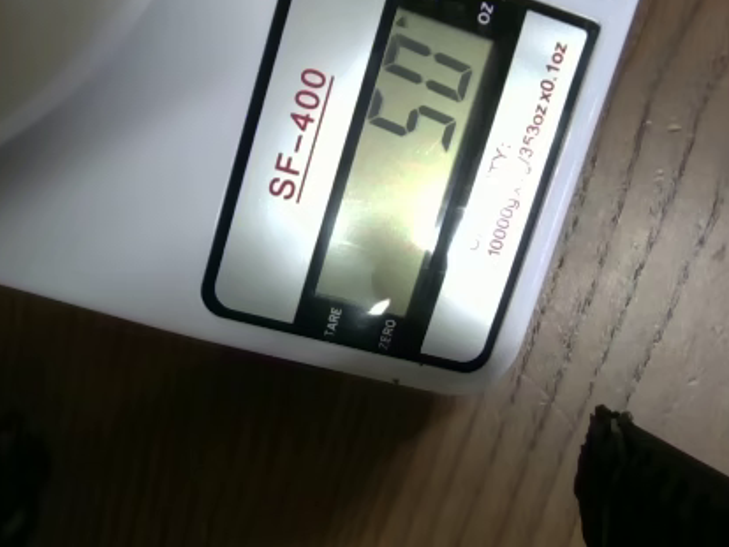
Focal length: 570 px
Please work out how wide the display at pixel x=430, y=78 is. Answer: approximately 1.8 cm
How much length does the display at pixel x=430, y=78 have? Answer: approximately 5.1 cm
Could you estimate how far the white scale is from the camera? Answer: approximately 9.9 cm
